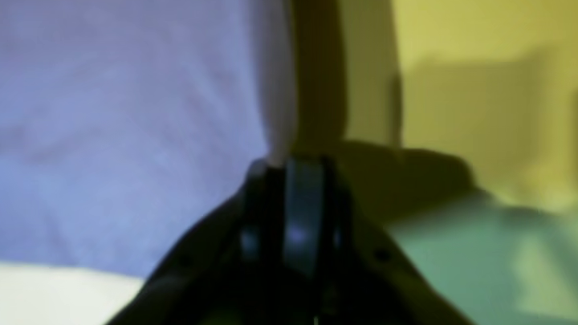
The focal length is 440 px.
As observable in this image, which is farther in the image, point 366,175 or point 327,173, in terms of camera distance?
point 366,175

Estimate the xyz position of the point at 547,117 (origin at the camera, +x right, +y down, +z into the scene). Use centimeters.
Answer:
(7.4, -1.3, 12.6)

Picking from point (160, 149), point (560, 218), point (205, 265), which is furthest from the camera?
point (160, 149)

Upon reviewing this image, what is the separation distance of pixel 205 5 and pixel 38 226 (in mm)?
169

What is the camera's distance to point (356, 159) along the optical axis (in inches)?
6.03

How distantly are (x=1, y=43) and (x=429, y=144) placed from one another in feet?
0.705

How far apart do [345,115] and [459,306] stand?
0.251 feet

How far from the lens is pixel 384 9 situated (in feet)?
0.459

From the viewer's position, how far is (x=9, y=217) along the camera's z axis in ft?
0.842

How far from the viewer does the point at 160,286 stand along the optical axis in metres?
0.075

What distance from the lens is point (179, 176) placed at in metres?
0.175

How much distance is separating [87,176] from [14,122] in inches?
2.54

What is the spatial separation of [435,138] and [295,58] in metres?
0.053

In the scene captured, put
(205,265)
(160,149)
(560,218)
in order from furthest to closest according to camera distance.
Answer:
(160,149) > (560,218) > (205,265)

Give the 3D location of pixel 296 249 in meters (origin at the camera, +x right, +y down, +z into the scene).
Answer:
(0.002, 0.018, 0.090)

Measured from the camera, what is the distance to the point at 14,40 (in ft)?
0.711

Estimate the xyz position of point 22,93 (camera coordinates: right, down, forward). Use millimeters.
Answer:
(-134, -34, 223)

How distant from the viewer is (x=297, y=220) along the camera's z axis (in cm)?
9.1

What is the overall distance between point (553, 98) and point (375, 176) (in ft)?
0.187

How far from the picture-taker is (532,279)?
135mm

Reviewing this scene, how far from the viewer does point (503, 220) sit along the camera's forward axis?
136mm

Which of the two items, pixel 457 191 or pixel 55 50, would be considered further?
pixel 55 50

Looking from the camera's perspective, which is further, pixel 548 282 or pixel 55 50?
pixel 55 50
